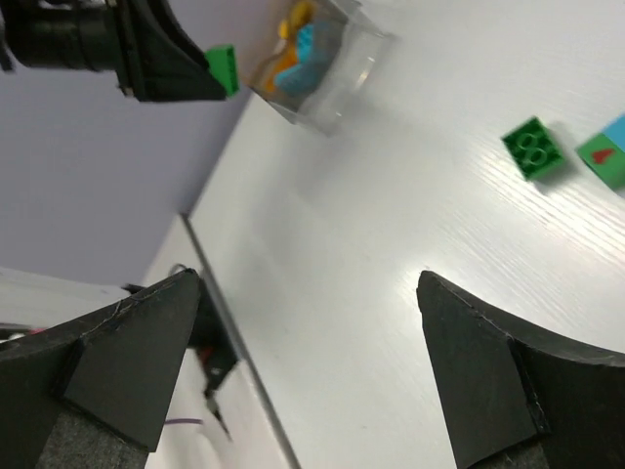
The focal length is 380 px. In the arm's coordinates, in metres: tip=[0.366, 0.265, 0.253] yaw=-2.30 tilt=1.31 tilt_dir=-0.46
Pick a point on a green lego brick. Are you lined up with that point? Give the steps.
Green lego brick: at (537, 155)
Spot straight below the gripper: (525, 322)
Gap right in the picture ~ 0.037 m
Gap up in the picture ~ 0.130 m
Picture right, in the arm's axes = (cos(yaw), sin(yaw)) = (cos(-2.30), sin(-2.30)) = (-0.666, -0.746)
Picture up, in the arm's axes = (-sin(yaw), cos(yaw)) = (0.746, -0.666)
Move = gap right * picture right + gap up * picture up = 0.037 * (-0.666, -0.746) + 0.130 * (0.746, -0.666) = (0.072, -0.114) m
New position = tip + move = (0.366, 0.265) + (0.072, -0.114) = (0.438, 0.151) m
Distance to move = sqrt(0.072**2 + (-0.114)**2) = 0.135 m
Lined up (within 0.02 m)? 0.135 >= 0.02, so no
